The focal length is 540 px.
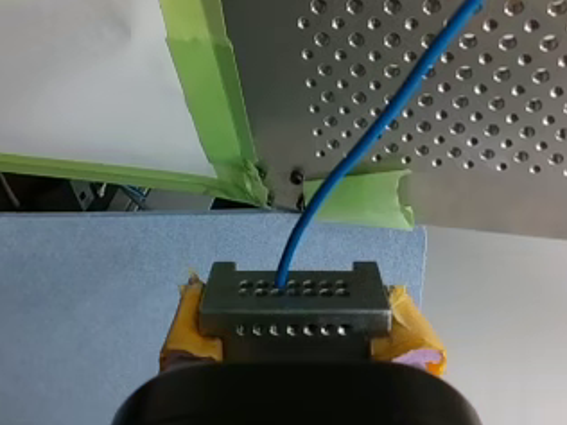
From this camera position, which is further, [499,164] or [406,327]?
[499,164]

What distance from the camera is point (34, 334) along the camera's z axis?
0.592 metres

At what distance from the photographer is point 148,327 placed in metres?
0.563

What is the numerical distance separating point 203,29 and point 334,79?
3.37 inches

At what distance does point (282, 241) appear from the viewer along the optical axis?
47.1 cm

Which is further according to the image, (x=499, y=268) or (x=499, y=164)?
(x=499, y=268)

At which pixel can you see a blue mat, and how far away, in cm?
(36, 294), 54.4 cm

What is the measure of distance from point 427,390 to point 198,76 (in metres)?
0.316

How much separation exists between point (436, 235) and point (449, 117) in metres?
0.302

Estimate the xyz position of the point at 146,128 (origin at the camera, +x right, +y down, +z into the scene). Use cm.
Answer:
(-10.6, -6.5, 42.1)

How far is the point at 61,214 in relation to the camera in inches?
18.87

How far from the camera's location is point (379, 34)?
1.002 feet

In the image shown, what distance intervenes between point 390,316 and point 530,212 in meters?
0.306

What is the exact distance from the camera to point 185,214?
46.3 centimetres

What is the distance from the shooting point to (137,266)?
50.3cm

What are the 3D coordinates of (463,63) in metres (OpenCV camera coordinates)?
(0.101, -0.083, 0.305)

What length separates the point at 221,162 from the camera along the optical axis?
1.399ft

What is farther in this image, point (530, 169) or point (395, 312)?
point (530, 169)
